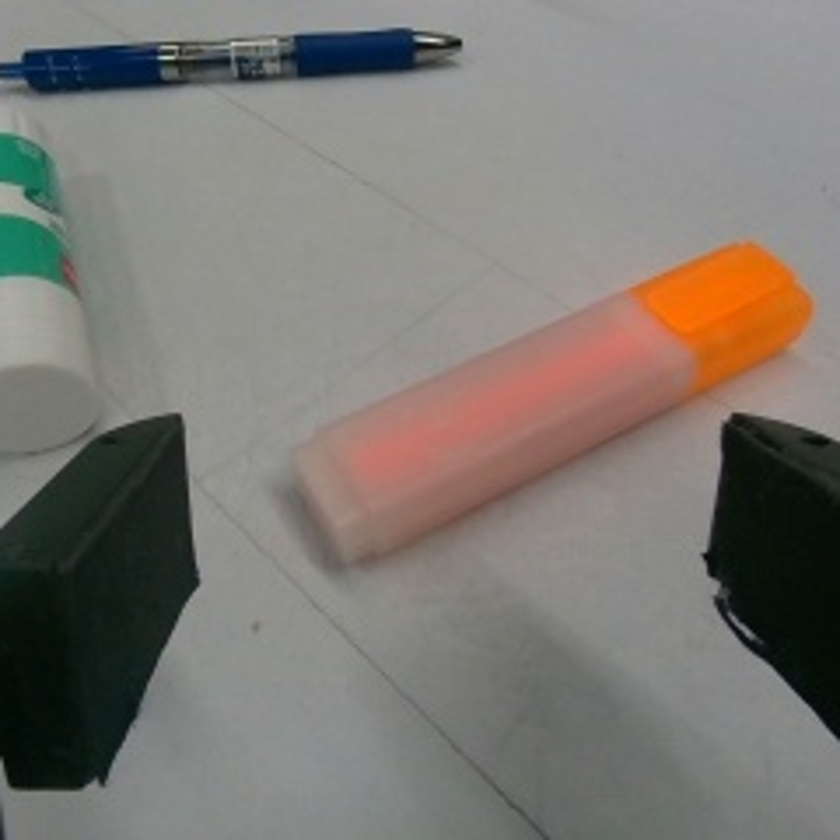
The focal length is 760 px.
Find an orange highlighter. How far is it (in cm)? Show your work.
Location: (554, 400)
Endpoints: (524, 338), (582, 454)
Span in the image = √((582 − 524)² + (454 − 338)²) = 130 px
Actual span ≈ 2.6 cm
Distance = focal length × actual span / span in the image = 760 × 2.6 / 130 = 15.2 cm
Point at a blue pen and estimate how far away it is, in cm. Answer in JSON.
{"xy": [229, 57], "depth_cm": 24.1}
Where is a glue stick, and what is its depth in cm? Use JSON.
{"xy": [15, 278], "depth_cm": 15.3}
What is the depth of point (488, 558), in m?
0.143
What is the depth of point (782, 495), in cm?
8.2
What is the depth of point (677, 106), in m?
0.234
